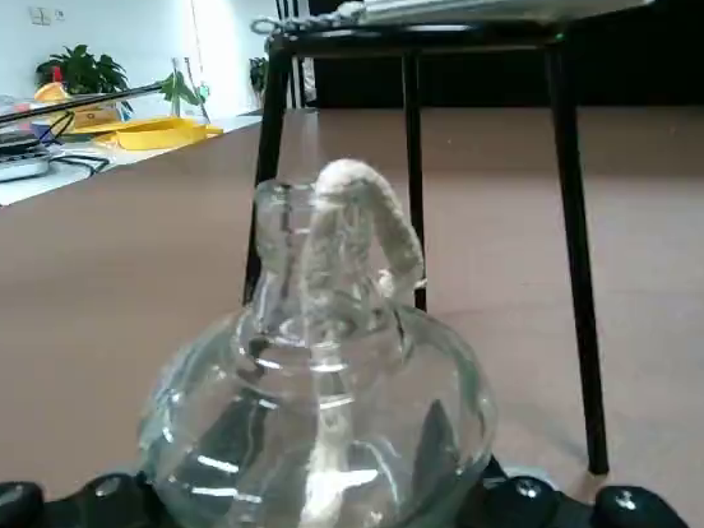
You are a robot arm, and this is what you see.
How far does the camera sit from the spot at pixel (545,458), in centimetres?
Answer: 15.8 centimetres
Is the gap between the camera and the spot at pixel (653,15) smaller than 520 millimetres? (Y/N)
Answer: N
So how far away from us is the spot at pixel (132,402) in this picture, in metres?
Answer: 0.196 metres
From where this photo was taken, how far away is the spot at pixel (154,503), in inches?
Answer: 4.4 inches
